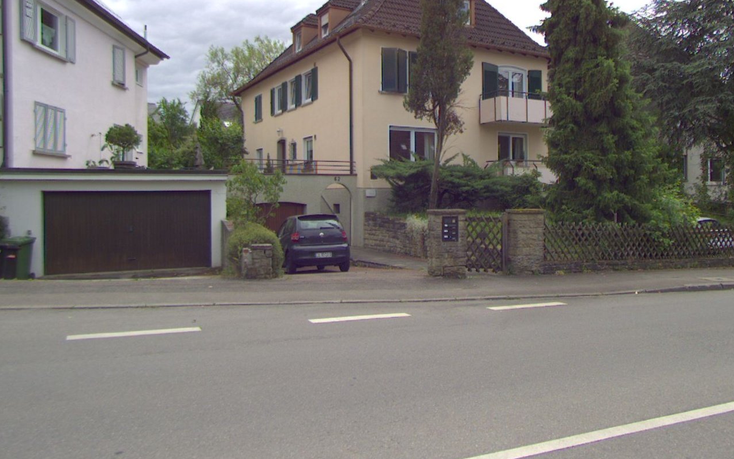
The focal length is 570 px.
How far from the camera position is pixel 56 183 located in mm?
14833

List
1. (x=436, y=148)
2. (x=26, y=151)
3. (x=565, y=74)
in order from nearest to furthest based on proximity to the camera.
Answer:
(x=565, y=74), (x=26, y=151), (x=436, y=148)

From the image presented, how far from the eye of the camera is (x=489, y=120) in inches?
930

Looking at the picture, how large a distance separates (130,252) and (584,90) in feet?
41.9

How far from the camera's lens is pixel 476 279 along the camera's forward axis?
11.1m

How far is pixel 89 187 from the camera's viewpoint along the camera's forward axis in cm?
1527

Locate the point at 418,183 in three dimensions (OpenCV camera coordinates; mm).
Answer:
(1866, -1602, 20577)

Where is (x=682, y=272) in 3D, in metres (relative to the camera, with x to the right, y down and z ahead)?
(6.86, 0.90, 12.25)

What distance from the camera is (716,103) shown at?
81.3ft

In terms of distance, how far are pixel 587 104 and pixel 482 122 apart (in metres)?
9.35

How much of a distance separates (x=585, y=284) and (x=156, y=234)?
11.2 metres

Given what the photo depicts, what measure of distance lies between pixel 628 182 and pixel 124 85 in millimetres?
18404

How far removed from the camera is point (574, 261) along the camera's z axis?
12.8 metres

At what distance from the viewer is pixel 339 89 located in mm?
21989

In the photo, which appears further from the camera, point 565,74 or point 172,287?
point 565,74

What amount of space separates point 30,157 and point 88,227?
2.72 metres

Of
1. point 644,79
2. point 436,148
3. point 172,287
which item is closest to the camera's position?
point 172,287

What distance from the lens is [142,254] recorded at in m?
15.8

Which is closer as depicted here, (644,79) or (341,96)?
(341,96)

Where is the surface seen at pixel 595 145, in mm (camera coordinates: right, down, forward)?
(5849, -2055, 14294)

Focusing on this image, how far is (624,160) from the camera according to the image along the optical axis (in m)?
14.3

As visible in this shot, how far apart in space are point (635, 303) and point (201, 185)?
11.6m
